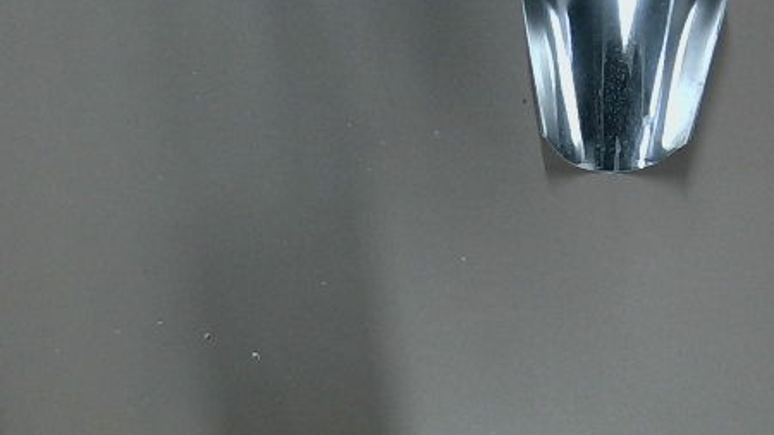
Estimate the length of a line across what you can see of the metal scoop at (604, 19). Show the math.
Physical size ≈ 9.0 cm
Endpoints: (525, 19), (721, 19)
Size in the image = 721 - 525 = 196 px
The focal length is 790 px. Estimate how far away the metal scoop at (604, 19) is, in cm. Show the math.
Distance from the camera = focal length · physical size / size in the image = 790 · 9.0 / 196 = 36.3 cm
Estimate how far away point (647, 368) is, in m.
0.39
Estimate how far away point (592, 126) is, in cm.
38.0
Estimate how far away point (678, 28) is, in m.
0.37
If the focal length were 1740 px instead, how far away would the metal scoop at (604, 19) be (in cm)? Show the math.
Distance from the camera = focal length · physical size / size in the image = 1740 · 9.0 / 196 = 79.9 cm
